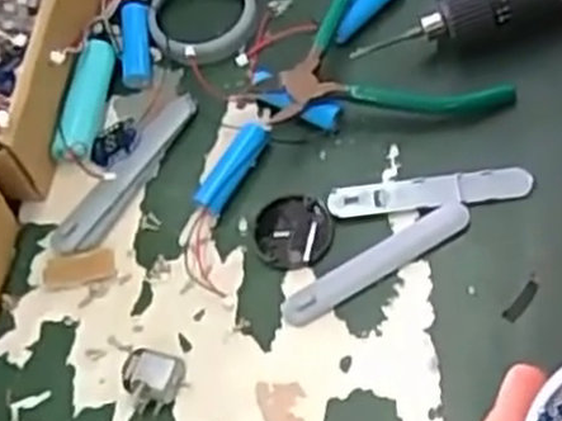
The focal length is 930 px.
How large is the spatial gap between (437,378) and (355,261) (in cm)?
6.5

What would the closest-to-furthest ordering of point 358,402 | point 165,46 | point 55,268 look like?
point 358,402, point 55,268, point 165,46

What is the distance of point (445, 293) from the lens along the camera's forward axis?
41.7 cm

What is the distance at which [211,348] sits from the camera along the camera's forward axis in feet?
1.400

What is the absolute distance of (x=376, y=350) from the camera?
41.1cm

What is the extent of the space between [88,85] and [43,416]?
6.43 inches

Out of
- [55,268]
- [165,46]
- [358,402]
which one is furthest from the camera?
[165,46]

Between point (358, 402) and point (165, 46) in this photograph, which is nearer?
point (358, 402)

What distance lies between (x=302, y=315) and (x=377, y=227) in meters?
0.054

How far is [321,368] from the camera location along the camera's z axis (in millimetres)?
412

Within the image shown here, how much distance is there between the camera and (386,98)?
451 mm

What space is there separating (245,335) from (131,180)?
0.100 meters

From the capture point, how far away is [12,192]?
47.3cm

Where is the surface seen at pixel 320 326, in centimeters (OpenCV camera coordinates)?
(1.8, 5.1, 42.1)

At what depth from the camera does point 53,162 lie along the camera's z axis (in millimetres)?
482

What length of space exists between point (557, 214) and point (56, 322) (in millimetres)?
235

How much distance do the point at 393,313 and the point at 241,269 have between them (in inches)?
2.95

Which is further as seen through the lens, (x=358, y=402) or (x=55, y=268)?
(x=55, y=268)

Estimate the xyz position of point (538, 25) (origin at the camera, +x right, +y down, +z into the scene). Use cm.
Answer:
(13.0, -9.4, 45.6)

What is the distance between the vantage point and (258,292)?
17.17 inches

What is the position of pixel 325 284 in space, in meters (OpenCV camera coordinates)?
(0.021, 0.033, 0.426)

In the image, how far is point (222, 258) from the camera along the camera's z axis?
1.473 ft

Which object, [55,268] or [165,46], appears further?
[165,46]
